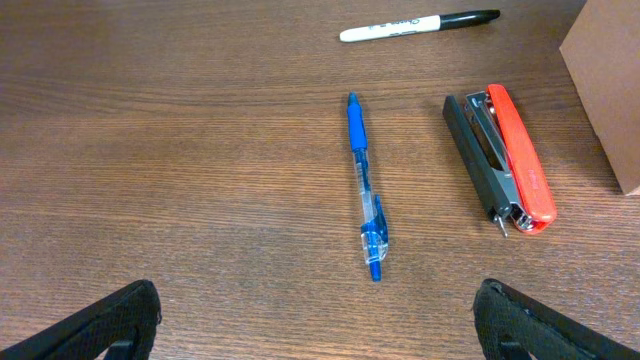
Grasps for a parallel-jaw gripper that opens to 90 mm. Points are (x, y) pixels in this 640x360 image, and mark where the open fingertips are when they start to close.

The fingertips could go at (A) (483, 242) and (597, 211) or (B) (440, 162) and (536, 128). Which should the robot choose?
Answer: B

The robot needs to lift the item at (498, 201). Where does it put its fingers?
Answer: [[448, 168], [540, 151]]

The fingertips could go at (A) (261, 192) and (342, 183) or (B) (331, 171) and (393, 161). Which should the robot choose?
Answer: B

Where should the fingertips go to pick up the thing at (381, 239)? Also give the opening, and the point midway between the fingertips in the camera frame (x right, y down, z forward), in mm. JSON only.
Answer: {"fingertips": [[341, 178], [385, 173]], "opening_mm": 30, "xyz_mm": [29, -3, 222]}

